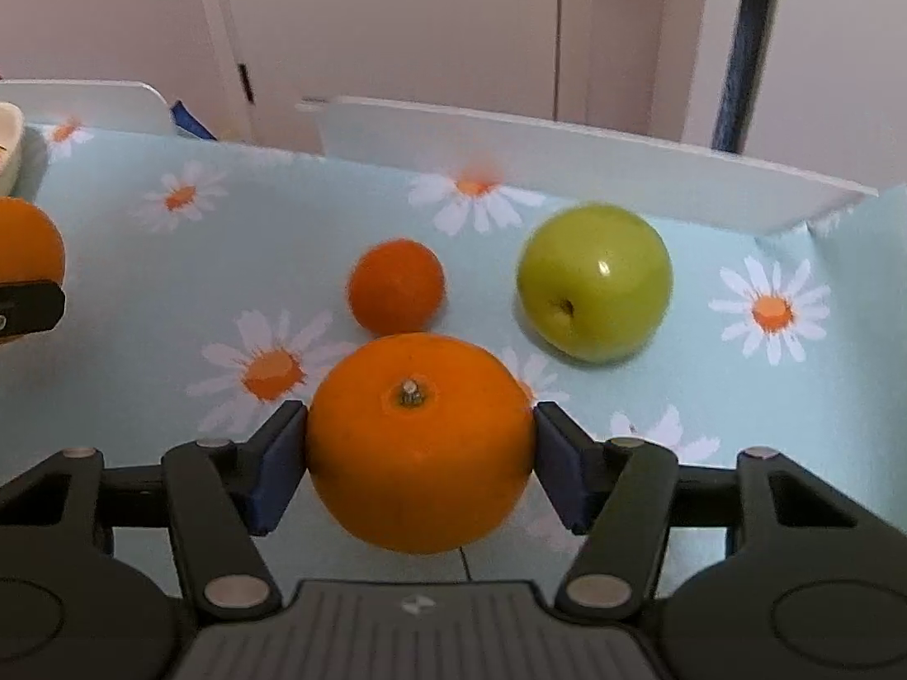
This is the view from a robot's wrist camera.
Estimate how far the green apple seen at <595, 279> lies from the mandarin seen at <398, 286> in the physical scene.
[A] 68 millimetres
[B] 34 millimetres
A
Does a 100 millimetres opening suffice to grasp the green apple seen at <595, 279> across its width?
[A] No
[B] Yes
B
